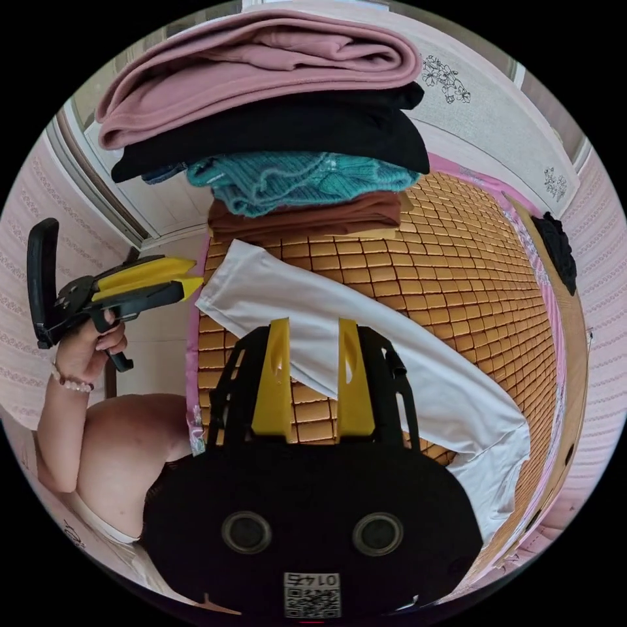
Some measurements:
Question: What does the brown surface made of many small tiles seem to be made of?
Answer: Bamboo pieces

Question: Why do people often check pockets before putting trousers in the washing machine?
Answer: Things left inside, such as tissues, coins or keys, could make a mess or cause damage in the wash.

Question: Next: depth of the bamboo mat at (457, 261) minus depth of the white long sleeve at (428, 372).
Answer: 55 mm

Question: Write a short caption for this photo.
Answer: Folding laundry with hand-held grippers

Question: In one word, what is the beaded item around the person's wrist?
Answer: Bracelet

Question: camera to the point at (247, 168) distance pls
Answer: 122 mm

